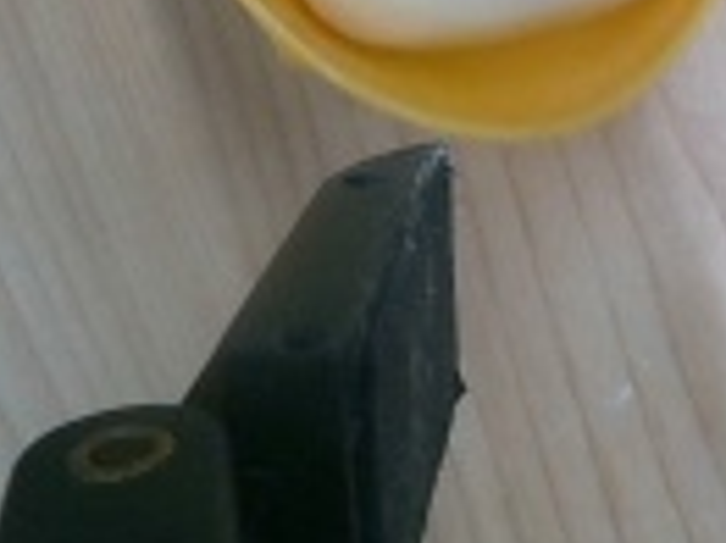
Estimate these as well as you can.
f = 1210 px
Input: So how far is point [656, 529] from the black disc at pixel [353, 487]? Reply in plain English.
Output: I can't see the black disc here.
